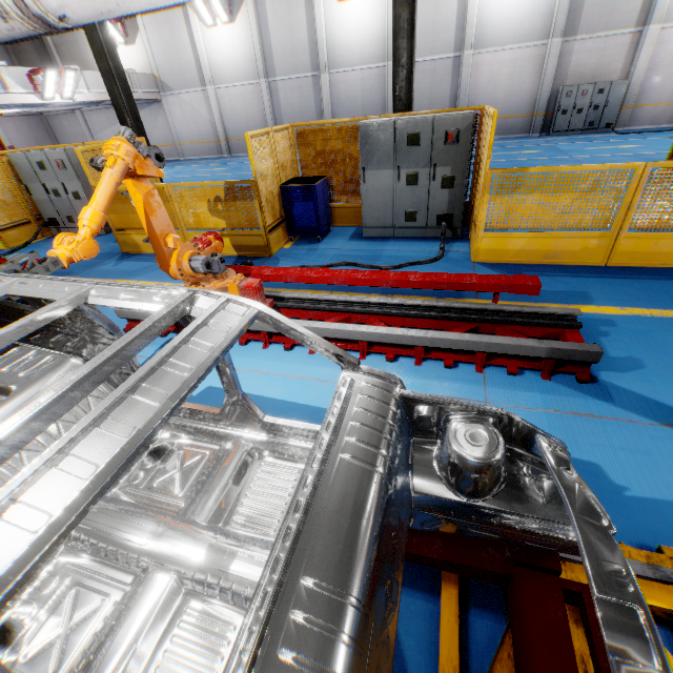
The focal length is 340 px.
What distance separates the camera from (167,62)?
72.5ft

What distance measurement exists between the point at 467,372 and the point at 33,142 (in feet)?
123

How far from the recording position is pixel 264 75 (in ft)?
68.3

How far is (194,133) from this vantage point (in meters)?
24.3

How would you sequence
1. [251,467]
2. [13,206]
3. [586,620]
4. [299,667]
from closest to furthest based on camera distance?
[299,667]
[586,620]
[251,467]
[13,206]

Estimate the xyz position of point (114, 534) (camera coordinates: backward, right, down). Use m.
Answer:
(-2.09, -1.38, 1.23)

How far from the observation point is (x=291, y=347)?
4.31 m

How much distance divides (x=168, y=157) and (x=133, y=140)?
28.2 meters

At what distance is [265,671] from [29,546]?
2.21 ft

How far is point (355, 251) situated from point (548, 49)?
19.0m

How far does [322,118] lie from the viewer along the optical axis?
21.5 m

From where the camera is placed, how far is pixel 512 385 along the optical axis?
347 centimetres

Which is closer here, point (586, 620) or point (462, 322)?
point (586, 620)

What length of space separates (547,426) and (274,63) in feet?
83.1

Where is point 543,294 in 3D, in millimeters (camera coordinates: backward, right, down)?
(-4871, 2991, -601)

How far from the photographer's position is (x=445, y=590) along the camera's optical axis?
6.68ft

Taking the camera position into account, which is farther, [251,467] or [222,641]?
[251,467]

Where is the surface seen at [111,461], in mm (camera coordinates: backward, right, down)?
(-950, -634, 352)

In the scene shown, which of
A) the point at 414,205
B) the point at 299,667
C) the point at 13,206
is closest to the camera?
the point at 299,667

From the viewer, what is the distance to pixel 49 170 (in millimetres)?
8938

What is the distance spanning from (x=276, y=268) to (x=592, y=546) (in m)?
4.49

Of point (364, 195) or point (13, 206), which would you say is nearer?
point (364, 195)

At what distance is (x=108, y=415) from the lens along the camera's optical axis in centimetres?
106
